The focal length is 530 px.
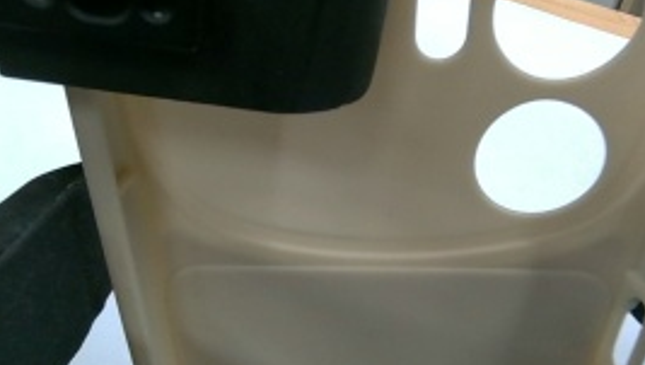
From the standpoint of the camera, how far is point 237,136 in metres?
0.073

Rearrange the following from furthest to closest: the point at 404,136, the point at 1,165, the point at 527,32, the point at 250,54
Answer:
the point at 527,32 > the point at 1,165 > the point at 404,136 > the point at 250,54

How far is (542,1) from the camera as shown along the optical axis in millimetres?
505

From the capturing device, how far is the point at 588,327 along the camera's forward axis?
3.32 inches

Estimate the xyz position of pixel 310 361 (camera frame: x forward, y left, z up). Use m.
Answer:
(0.090, 0.002, -0.030)

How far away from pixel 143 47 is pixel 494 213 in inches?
2.12

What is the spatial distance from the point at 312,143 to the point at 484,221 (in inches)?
1.09

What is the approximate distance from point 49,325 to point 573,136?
1.058 ft

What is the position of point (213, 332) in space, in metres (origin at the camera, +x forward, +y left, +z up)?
(0.087, 0.018, -0.024)

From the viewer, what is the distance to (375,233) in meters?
0.079

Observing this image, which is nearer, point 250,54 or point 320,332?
point 250,54

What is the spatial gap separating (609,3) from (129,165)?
1595 mm

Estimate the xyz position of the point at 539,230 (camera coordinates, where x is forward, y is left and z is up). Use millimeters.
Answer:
(78, -32, -7)

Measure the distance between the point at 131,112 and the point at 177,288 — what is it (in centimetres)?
3.0

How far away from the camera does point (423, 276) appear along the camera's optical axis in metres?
0.081

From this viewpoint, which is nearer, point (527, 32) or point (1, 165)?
point (1, 165)

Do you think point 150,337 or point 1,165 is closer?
point 150,337

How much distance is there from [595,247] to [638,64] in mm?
27

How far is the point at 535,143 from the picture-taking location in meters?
0.319

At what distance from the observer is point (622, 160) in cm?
7.2

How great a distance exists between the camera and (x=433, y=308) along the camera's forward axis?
3.28 inches

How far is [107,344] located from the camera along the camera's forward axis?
0.732 ft

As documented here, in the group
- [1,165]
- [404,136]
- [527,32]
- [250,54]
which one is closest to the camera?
[250,54]
